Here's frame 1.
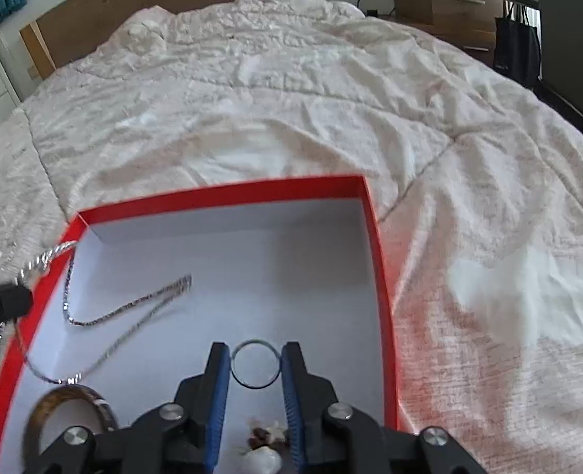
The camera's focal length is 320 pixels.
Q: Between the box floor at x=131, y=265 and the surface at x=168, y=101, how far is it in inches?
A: about 13.4 inches
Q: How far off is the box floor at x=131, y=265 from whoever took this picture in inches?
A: about 8.0 inches
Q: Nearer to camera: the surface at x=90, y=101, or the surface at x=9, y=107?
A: the surface at x=90, y=101
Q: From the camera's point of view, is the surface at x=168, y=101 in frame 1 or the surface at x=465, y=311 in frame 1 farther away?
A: the surface at x=168, y=101 in frame 1
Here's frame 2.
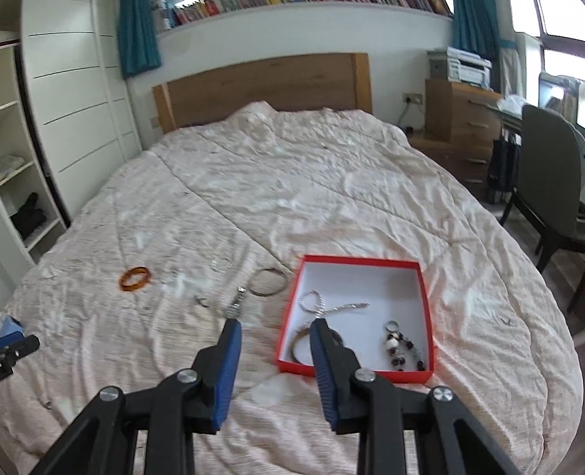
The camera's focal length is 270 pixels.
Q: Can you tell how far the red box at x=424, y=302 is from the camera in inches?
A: about 14.1 inches
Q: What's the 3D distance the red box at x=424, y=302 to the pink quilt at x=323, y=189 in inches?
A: about 18.8 inches
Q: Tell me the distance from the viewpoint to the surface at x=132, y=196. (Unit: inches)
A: about 36.0 inches
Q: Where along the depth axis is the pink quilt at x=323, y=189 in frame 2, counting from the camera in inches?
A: about 29.9 inches
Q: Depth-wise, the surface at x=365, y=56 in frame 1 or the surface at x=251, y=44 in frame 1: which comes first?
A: the surface at x=365, y=56 in frame 1
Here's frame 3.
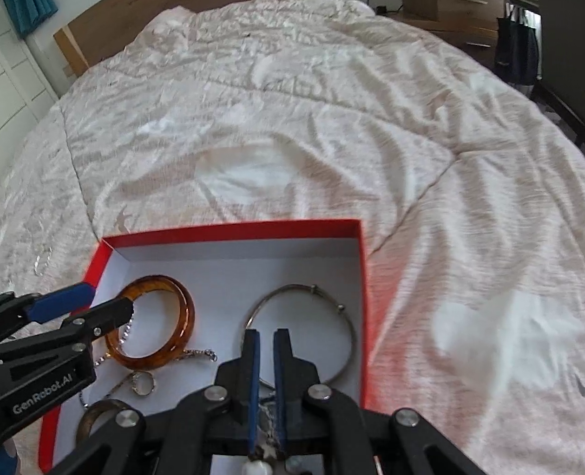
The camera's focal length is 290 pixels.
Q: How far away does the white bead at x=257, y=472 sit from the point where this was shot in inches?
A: about 4.4 inches
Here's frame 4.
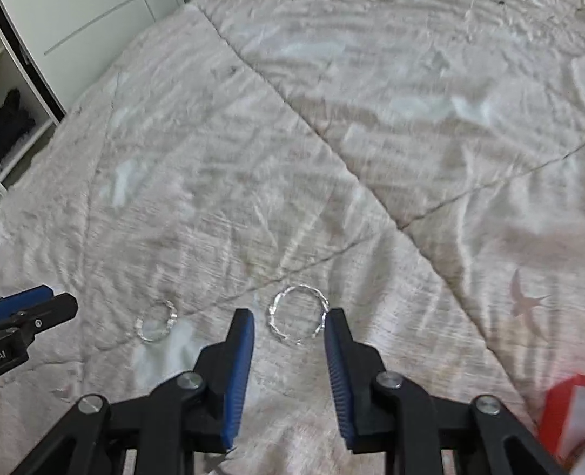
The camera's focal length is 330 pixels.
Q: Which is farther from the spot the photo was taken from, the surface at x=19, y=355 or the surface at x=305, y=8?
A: the surface at x=305, y=8
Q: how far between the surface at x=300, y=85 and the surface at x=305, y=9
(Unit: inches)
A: about 15.9 inches
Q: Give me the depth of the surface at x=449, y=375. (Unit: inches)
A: about 6.3 inches
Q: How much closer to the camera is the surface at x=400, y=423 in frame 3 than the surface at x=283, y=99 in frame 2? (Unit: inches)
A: 63.3 inches
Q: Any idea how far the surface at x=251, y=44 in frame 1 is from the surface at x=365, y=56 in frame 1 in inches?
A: about 13.9 inches
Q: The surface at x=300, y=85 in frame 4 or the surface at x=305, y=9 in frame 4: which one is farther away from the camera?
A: the surface at x=305, y=9 in frame 4
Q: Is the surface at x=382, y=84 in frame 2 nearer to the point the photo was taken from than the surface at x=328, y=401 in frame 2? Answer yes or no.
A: no
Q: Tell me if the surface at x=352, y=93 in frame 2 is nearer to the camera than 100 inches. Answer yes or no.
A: yes
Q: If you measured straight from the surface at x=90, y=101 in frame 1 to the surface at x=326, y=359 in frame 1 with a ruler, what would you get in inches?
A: about 31.6 inches
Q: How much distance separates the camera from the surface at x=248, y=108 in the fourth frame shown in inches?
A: about 15.0 inches
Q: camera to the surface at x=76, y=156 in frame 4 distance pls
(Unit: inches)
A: about 20.3 inches
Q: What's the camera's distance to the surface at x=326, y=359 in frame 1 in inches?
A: about 5.7 inches
